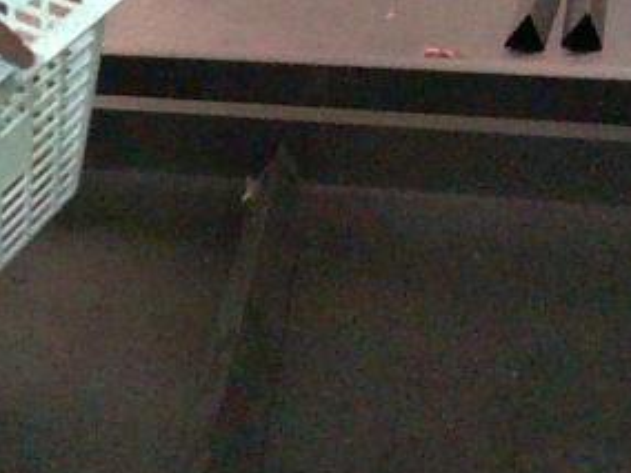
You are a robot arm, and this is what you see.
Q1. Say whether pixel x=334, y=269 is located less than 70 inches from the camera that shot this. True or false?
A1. True.

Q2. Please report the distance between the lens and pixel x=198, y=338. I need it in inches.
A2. 26.1

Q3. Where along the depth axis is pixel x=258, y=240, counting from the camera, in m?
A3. 0.701

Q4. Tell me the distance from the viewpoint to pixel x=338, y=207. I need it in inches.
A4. 31.8

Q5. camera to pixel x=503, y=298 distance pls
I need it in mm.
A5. 720

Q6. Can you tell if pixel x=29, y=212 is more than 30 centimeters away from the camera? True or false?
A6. True.

